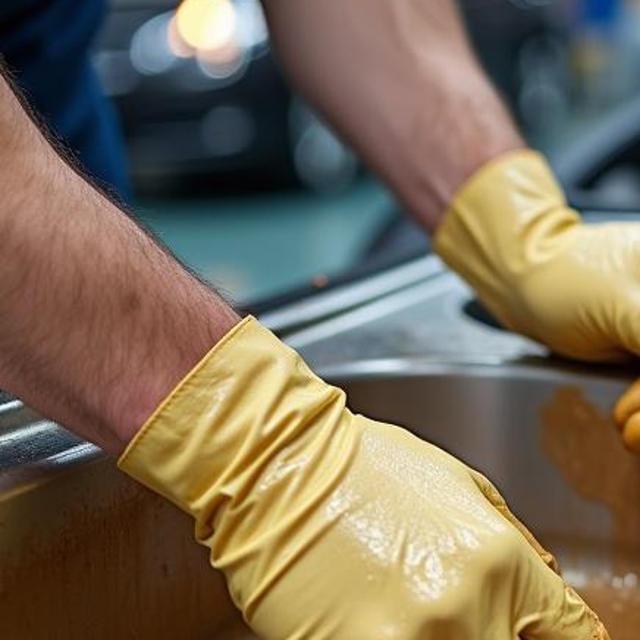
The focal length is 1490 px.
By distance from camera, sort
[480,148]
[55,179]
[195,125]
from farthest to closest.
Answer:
1. [195,125]
2. [480,148]
3. [55,179]

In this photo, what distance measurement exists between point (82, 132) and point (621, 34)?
24.4 feet

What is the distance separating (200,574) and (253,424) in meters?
0.22

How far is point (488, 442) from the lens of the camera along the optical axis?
104 centimetres

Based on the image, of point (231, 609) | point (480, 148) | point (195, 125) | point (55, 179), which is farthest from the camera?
point (195, 125)

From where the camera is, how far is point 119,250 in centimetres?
72

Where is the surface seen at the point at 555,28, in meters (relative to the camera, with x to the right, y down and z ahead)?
(1.13, -1.40, 7.05)

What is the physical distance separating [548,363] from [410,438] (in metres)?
0.29

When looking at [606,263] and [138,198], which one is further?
[138,198]

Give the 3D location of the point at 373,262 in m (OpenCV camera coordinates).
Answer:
(0.05, -0.05, 1.28)

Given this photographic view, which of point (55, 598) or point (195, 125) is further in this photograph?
point (195, 125)

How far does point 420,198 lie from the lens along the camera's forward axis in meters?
1.19

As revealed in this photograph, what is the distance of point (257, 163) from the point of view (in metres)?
5.15

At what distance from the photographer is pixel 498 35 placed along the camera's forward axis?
634 cm

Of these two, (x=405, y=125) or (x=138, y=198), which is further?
(x=138, y=198)

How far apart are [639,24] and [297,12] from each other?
839cm

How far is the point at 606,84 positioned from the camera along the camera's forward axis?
9.21 metres

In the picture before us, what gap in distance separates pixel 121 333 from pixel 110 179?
28.2 inches

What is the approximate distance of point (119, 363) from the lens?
0.72 meters

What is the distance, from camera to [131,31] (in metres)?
4.94

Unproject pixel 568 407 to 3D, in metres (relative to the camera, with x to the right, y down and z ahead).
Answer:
(0.17, 0.06, 1.01)

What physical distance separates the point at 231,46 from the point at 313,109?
12.2 feet

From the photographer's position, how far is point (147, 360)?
28.8 inches
